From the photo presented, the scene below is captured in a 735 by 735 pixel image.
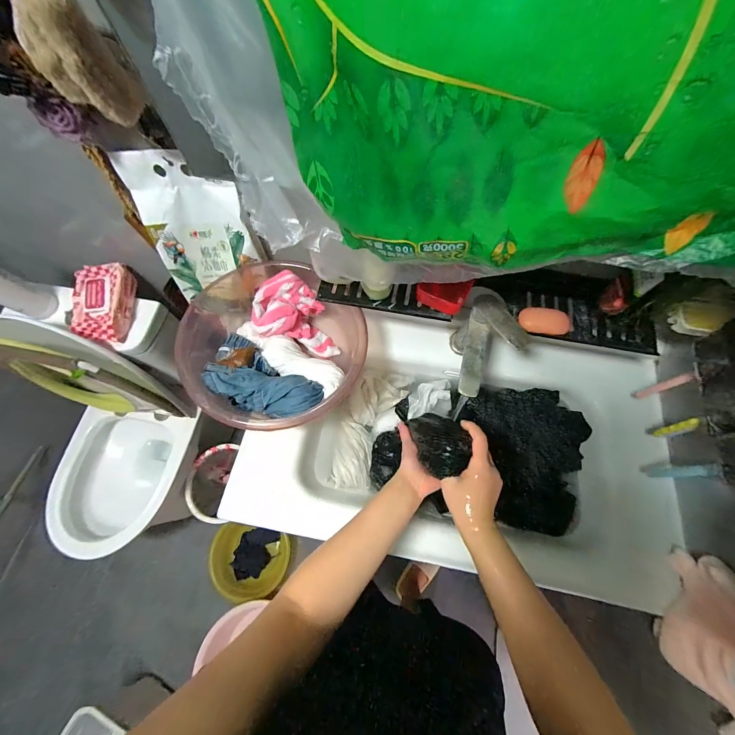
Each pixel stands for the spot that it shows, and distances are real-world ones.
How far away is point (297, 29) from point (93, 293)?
793 millimetres

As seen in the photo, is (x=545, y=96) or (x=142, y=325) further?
(x=142, y=325)

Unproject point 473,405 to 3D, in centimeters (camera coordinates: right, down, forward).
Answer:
(23.9, 8.6, 70.9)

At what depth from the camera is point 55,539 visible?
2.870 ft

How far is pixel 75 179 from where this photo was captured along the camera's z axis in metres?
0.822

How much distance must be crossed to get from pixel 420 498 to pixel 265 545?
1.047 meters

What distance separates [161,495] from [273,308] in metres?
0.756

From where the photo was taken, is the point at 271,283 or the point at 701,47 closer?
the point at 701,47

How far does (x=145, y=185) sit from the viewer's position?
501 mm

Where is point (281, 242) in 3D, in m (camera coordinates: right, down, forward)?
(-0.104, -0.150, 0.379)

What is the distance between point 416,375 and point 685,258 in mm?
514

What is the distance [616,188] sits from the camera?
255mm

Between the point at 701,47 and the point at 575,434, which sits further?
the point at 575,434

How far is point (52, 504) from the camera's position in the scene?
0.923m

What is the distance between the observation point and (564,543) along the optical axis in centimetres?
62.2

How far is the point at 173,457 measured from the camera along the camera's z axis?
3.300 ft

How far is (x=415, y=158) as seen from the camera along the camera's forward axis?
0.820 ft

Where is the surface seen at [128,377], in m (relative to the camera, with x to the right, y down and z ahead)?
(-0.608, 0.026, 0.800)

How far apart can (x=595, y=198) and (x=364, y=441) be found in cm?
54.4

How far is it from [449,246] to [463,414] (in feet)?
1.554

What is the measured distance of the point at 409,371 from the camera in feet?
2.513

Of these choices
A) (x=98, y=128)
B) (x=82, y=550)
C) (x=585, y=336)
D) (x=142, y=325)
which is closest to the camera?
(x=98, y=128)

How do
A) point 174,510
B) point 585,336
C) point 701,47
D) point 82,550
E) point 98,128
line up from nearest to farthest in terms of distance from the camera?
point 701,47 < point 98,128 < point 585,336 < point 82,550 < point 174,510
